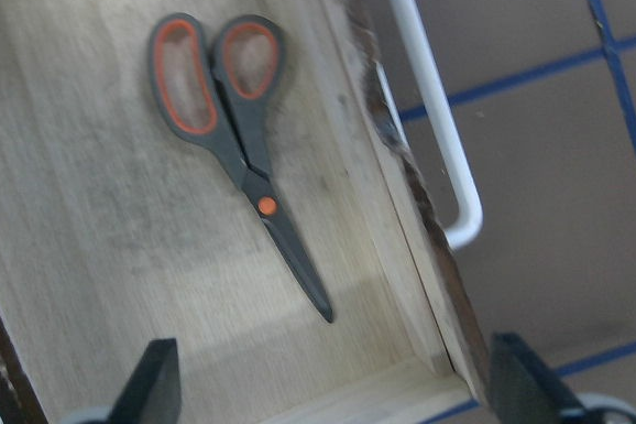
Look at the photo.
Operator: For alignment with the drawer at (98, 236), how should the TCP move across and up or down in its own frame?
[A] 123 mm to the right, then 2 mm up
[B] 123 mm to the left, then 2 mm up
Robot: [B]
Operator: Would the hand remain short of the drawer at (98, 236) following a 100 mm forward move along its axis?
[A] No
[B] Yes
Robot: [B]
